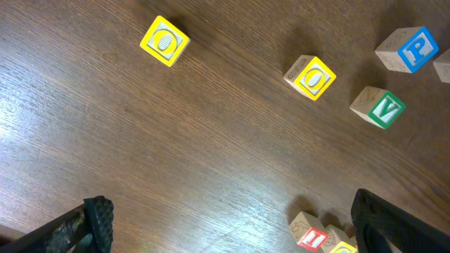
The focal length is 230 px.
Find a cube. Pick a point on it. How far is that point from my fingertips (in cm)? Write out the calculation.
Where the fingertips would meet: at (223, 207), depth ≈ 9.5 cm
Cube: at (310, 76), depth ≈ 21.2 cm
Forward = object depth − fingertip depth = 21.2 − 9.5 = 11.7 cm
Right of the fingertips ≈ 8.0 cm
Down from the fingertips ≈ -8.0 cm
Total distance = √(forward² + right² + down²) = √(11.7² + 8.0² + (-8.0)²) = 16.3 cm
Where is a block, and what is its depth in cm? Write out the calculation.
Pixel: (408, 48)
Opposite edges: (393, 33), (422, 65)
Apparent span = √((422 − 393)² + (65 − 33)²) = 43 px
Physical span ≈ 4.2 cm
Depth = focal length × physical span ÷ apparent span = 230 × 4.2 ÷ 43 = 22.5 cm
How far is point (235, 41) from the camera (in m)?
0.23
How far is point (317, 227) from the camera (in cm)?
28.1
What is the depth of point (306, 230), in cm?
27.9
